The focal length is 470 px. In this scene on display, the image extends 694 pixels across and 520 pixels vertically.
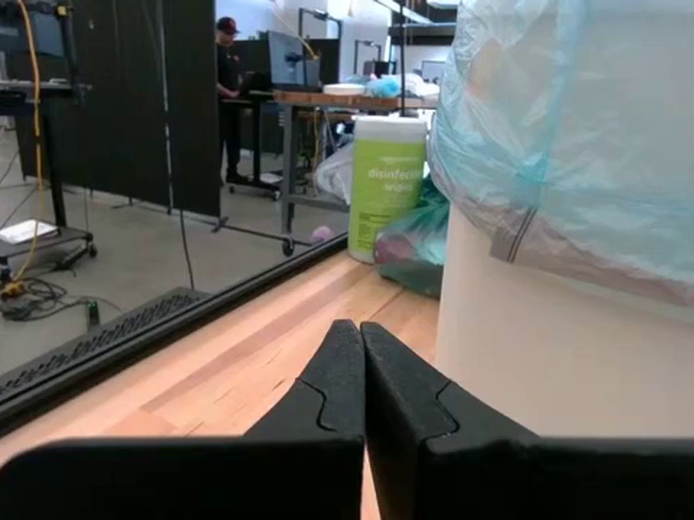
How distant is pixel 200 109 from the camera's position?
3.341 meters

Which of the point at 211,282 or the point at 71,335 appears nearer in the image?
the point at 71,335

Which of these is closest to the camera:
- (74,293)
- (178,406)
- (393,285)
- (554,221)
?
(554,221)

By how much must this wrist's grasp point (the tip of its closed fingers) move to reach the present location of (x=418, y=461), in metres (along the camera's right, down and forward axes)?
(0.005, 0.007, -0.047)

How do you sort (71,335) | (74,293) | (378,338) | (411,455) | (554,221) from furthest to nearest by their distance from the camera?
(74,293) > (71,335) > (554,221) > (378,338) > (411,455)

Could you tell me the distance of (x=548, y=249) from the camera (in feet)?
0.696

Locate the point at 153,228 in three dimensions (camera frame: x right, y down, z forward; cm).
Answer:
(-146.1, -23.4, 346.1)

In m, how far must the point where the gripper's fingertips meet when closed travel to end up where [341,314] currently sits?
0.445

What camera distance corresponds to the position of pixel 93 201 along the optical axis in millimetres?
4077

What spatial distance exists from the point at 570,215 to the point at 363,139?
501 millimetres

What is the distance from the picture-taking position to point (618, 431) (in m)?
0.234

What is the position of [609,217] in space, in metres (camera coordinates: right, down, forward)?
(0.107, -0.017, 0.195)

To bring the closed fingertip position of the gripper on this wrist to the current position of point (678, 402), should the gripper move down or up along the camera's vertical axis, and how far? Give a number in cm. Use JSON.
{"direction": "down", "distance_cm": 4.4}

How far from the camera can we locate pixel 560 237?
0.207 meters

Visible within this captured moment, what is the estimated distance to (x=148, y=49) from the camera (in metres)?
3.333

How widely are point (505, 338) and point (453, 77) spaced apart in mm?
136

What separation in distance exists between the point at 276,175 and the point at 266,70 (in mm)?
1005

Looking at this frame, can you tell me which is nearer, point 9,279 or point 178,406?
point 178,406

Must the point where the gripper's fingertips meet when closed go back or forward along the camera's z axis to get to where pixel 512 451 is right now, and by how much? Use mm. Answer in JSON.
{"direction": "back", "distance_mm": 69}

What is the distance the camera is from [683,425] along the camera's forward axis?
21.9 cm

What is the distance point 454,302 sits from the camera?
26.8 centimetres

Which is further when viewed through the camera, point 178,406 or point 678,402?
point 178,406

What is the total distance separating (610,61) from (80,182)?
461.3 centimetres

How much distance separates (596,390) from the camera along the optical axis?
0.234 m

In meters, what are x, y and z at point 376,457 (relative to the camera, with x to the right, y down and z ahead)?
(0.005, 0.036, 0.084)

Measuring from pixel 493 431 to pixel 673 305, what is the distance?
7.22 inches

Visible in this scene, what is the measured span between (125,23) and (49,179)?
1370mm
